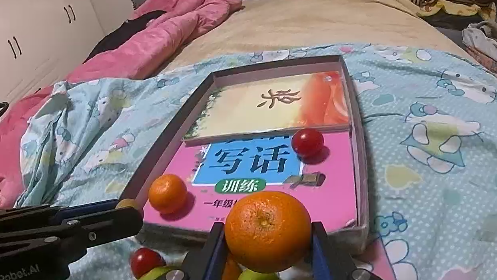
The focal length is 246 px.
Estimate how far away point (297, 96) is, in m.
0.309
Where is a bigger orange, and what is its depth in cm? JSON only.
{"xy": [268, 231], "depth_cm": 9.9}
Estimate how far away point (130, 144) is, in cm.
33.5
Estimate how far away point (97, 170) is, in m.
0.314
